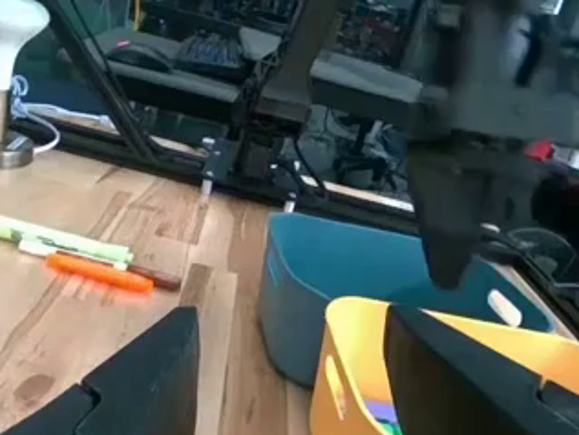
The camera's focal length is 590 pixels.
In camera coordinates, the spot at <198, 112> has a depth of 102.2 cm.
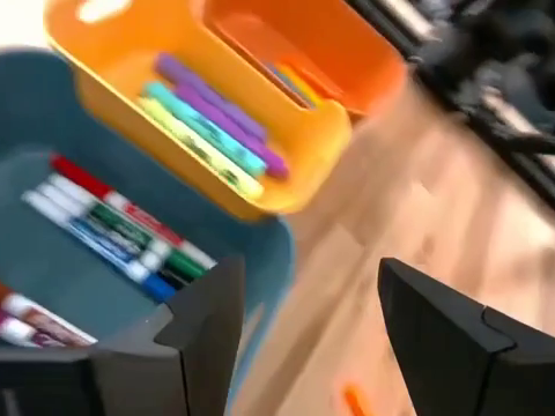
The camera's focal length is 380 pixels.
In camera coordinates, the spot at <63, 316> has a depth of 23.7 cm.
